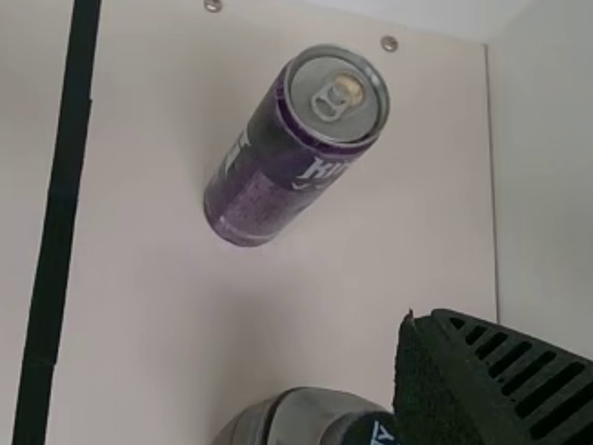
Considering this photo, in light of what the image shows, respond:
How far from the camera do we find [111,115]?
18.53 inches

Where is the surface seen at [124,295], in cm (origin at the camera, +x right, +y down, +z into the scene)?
(-10.7, 4.5, 43.3)

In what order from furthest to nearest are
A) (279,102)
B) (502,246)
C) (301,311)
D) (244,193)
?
(502,246) → (301,311) → (244,193) → (279,102)

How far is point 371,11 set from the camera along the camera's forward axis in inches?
22.50

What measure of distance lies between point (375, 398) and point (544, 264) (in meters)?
0.14

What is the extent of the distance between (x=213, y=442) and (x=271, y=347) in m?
0.07

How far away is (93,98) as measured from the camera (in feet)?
1.54

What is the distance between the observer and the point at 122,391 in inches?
16.27

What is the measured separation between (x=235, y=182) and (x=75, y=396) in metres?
0.16

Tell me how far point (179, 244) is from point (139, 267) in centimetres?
3.1

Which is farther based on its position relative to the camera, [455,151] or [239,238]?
[455,151]

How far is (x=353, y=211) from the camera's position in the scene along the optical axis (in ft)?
1.68

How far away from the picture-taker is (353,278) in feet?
1.62

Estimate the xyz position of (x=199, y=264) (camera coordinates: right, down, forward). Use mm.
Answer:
(-63, 27, 458)

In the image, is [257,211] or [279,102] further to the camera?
[257,211]

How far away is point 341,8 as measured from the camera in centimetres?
56.7

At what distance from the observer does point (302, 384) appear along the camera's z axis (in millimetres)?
456

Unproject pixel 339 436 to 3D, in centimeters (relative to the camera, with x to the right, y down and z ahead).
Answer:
(1.7, 8.6, 28.5)

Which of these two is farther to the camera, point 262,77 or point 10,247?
point 262,77

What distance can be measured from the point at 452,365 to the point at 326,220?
40.3 cm

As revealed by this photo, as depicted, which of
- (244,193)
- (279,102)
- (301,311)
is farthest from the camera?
(301,311)

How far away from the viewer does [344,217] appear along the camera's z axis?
0.51 m
